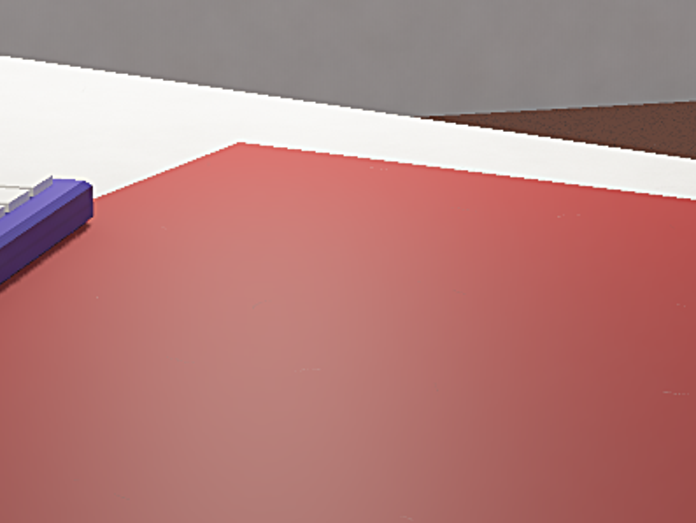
What's the depth of pixel (x=48, y=214) in this frame? In cm, please.
65.3

In this picture, how far from the camera is pixel (x=262, y=176)? In cm, please.
74.9

From the camera, how far is pixel (x=665, y=264)? In cm, please.
64.7

Of pixel (x=13, y=185) and pixel (x=630, y=369), which lies nearer to the camera?
pixel (x=630, y=369)

Estimate how far from the lens pixel (x=0, y=230) is. In cm, please.
62.9

